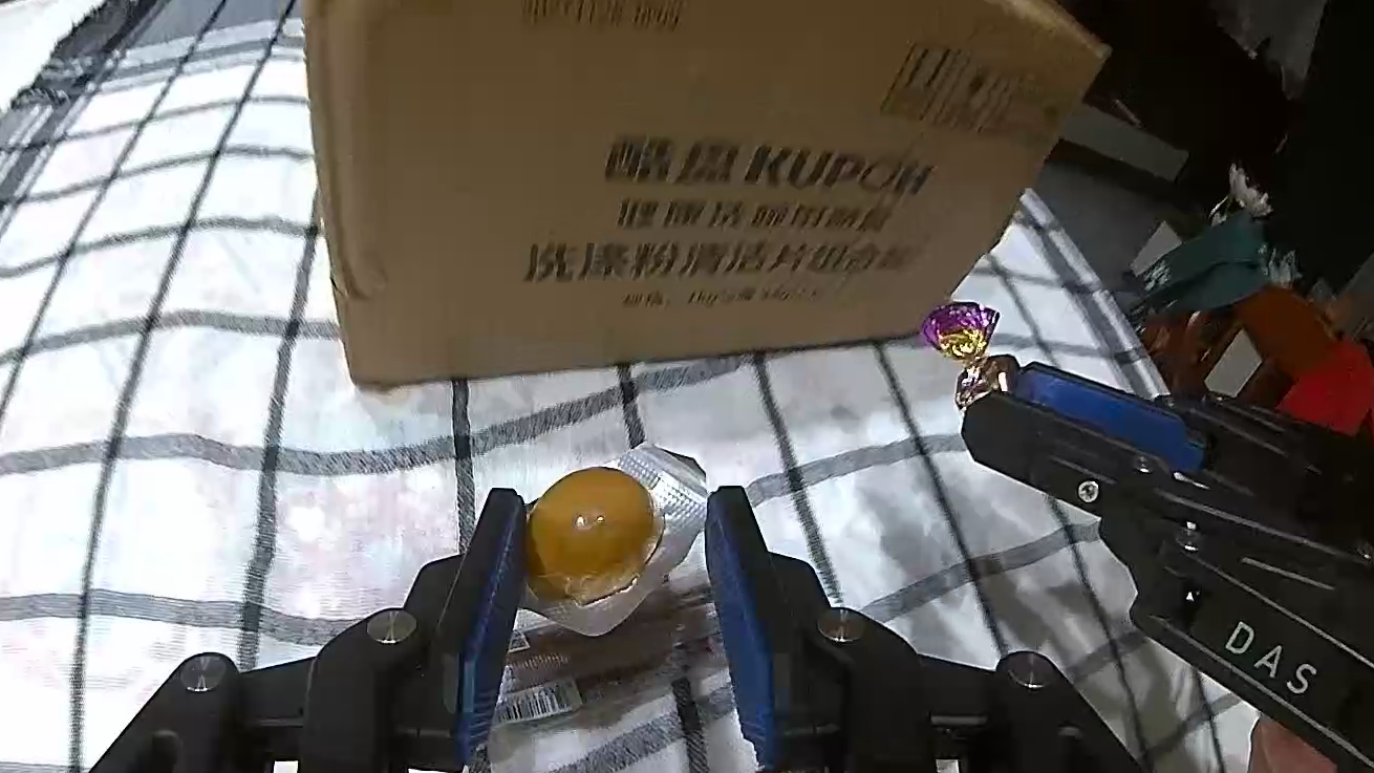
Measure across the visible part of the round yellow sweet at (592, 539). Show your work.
Real span ≈ 2.5 cm
Edge pixels: (592, 468), (592, 600)
Span in pixels = 600 - 468 = 132 px
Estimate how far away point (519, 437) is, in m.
0.197
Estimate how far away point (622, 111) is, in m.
0.136
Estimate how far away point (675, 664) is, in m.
0.160
